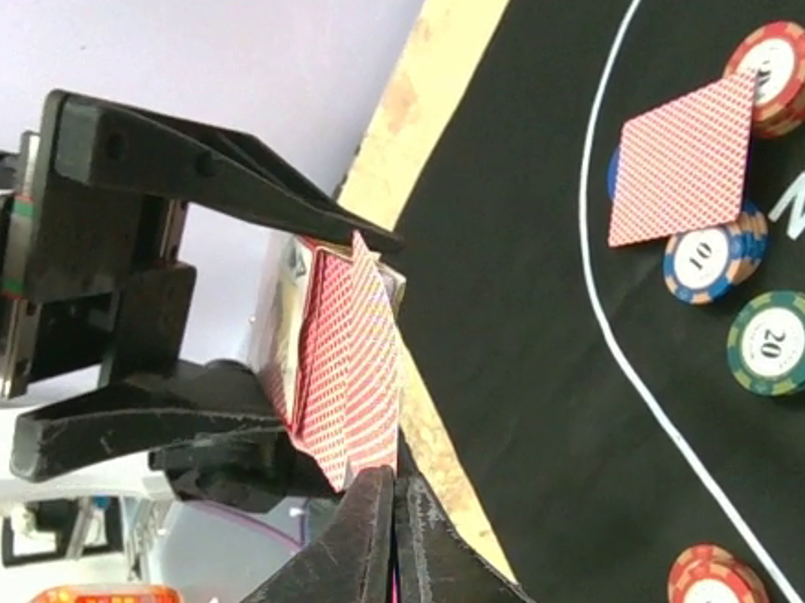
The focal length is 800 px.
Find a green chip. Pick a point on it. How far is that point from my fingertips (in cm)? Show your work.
Where the fingertips would meet: at (392, 525), depth: about 14.8 cm
Green chip: at (785, 326), depth: about 29.8 cm
Ahead = object depth - fingertip depth = 29.8 - 14.8 = 15.0 cm
Right of the fingertips: about 14.6 cm
Down from the fingertips: about -4.8 cm
Total distance = sqrt(ahead^2 + right^2 + down^2) = sqrt(15.0^2 + 14.6^2 + (-4.8)^2) = 21.5 cm
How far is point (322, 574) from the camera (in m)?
0.092
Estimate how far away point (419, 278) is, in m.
0.558
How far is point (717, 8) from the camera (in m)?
0.362
